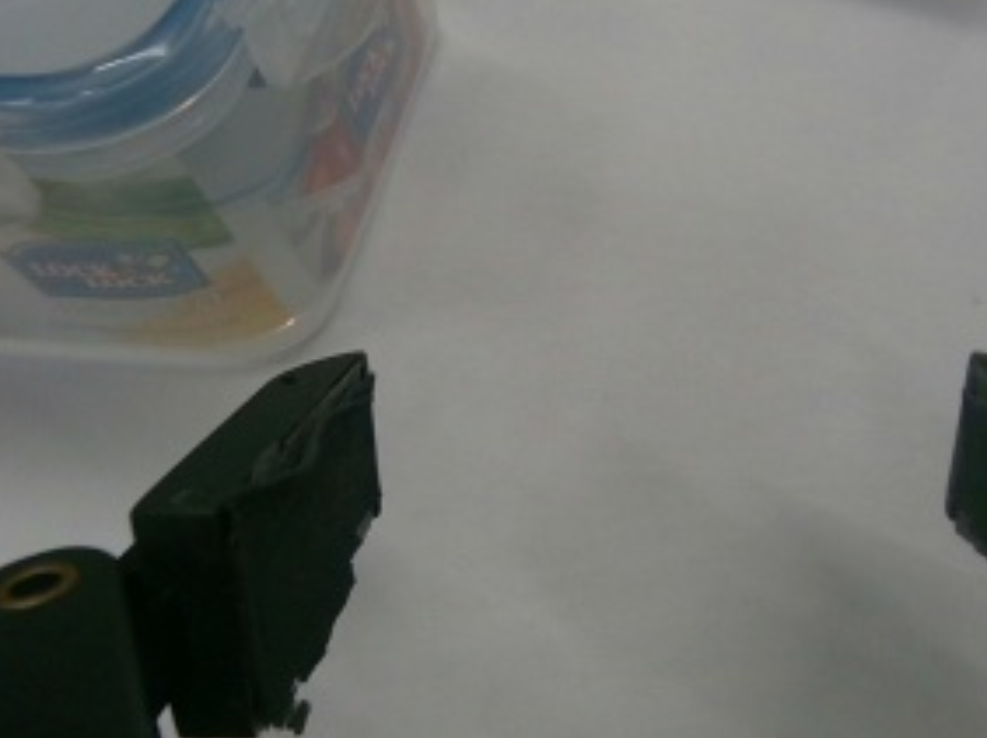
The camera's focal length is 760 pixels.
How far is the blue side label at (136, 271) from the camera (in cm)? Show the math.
Physical size ≈ 3.1 cm
Endpoints: (19, 271), (201, 271)
Size in the image = 201 − 19 = 182 px
Depth = focal length × physical size / size in the image = 760 × 3.1 / 182 = 12.9 cm
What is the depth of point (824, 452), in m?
0.14
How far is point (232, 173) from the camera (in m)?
0.12
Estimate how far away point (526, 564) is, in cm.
13.1
